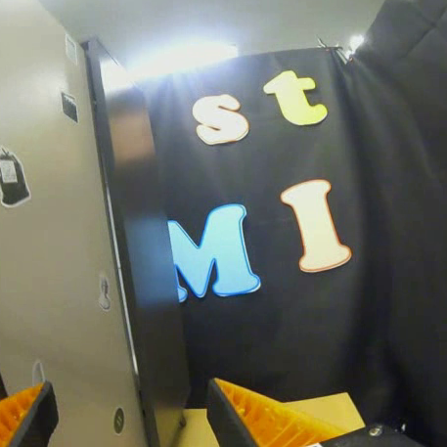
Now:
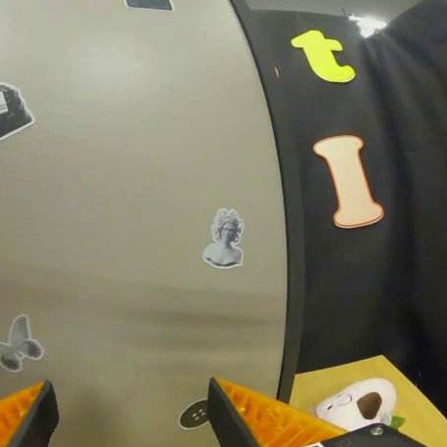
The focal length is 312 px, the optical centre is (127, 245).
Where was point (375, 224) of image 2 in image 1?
[342, 266]
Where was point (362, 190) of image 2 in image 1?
[329, 233]
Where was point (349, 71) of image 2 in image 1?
[321, 110]
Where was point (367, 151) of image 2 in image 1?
[334, 193]
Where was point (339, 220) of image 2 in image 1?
[305, 265]
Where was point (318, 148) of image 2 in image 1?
[284, 196]
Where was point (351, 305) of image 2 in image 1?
[318, 345]
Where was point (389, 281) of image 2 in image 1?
[361, 321]
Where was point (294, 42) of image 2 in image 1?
[266, 88]
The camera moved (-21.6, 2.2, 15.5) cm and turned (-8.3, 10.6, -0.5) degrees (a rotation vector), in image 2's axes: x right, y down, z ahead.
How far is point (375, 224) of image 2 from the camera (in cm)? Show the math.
In image 1: (342, 266)
Lens distortion: too large to triangulate
Depth ~ 63.6 cm
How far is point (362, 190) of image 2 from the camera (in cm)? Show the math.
In image 1: (329, 233)
Lens distortion: too large to triangulate
Depth ~ 64.7 cm
